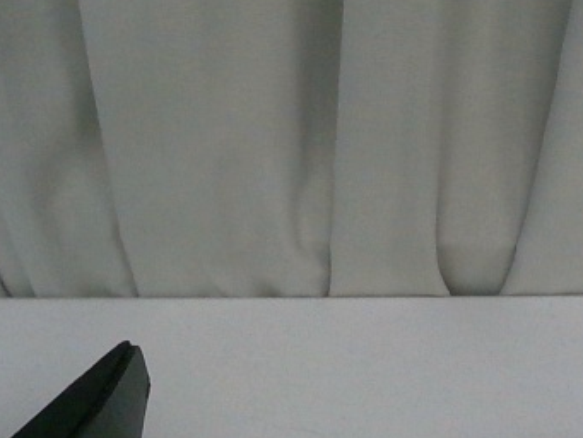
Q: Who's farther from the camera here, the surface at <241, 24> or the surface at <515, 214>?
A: The surface at <515, 214>
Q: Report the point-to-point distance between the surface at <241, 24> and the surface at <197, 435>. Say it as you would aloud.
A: Ten inches
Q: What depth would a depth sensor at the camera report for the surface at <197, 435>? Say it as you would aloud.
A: Seventeen inches
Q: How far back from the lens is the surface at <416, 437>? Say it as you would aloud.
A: Sixteen inches
